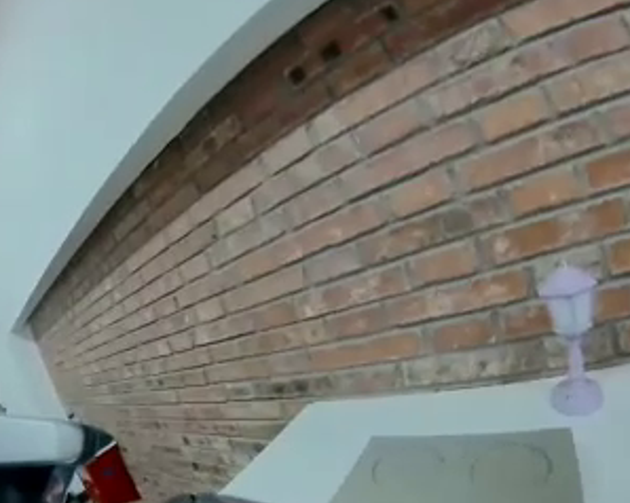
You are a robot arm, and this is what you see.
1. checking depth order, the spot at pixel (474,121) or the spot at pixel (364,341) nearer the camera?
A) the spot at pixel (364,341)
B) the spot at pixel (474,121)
B
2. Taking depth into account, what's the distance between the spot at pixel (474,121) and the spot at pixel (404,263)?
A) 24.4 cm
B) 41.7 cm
A
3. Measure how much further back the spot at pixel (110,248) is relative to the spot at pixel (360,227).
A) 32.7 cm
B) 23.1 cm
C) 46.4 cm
A
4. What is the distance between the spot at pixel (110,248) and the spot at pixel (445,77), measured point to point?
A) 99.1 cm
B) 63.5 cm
A
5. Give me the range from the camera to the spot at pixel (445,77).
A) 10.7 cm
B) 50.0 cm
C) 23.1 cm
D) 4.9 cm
B
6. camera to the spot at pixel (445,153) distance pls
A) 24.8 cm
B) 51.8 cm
B
